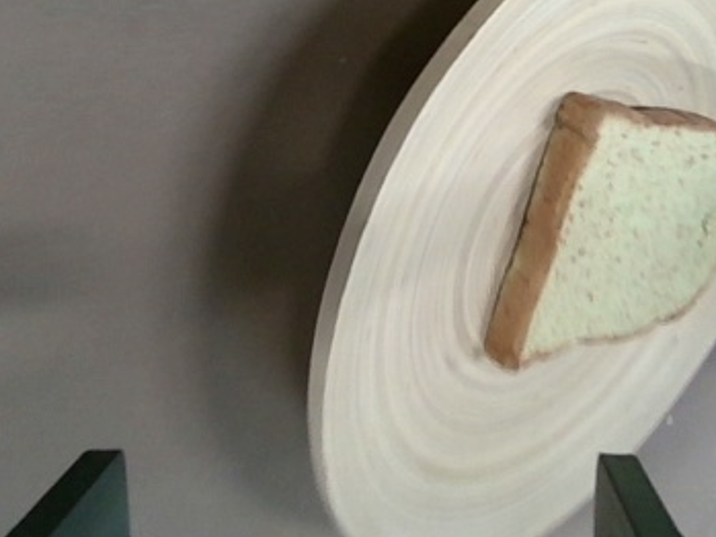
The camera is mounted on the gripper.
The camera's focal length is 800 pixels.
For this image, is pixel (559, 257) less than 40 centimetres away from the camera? yes
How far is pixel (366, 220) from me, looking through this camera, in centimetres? The camera is 21.5 centimetres from pixel (366, 220).
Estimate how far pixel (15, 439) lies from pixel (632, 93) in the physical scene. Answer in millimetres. Just about 249 millimetres.
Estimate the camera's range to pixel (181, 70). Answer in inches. Close to 8.1 inches.
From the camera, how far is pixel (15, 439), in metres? It's 0.228 metres away.
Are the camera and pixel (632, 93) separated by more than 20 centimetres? yes
